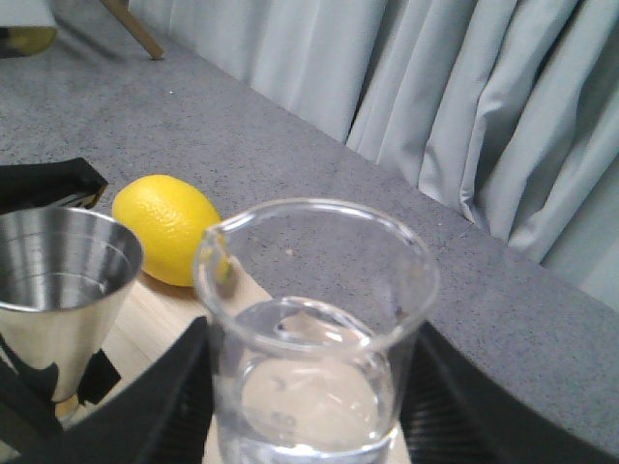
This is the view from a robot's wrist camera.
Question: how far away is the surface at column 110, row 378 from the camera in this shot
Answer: 17.0 centimetres

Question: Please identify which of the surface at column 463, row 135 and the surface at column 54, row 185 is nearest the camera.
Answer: the surface at column 54, row 185

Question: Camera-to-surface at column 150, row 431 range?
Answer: 6.8 centimetres

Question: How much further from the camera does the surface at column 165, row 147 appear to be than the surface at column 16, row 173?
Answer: 32.5 centimetres

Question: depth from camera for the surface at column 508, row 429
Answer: 6.9 centimetres

